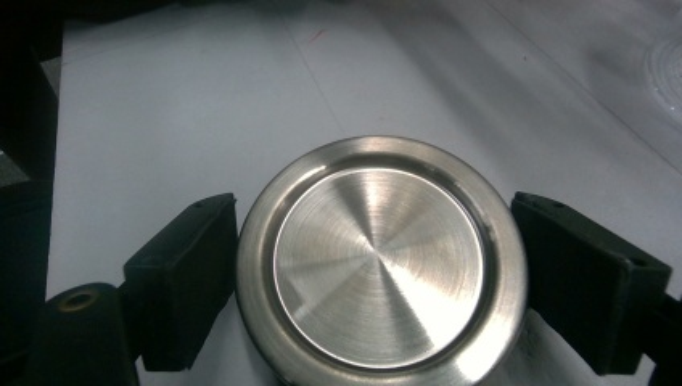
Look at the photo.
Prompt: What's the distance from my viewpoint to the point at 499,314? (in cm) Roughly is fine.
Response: 7cm

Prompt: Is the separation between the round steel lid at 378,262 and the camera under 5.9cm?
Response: No

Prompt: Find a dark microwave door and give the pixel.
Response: The camera can't see the dark microwave door from here.

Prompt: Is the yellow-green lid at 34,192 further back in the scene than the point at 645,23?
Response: I can't see the yellow-green lid here.

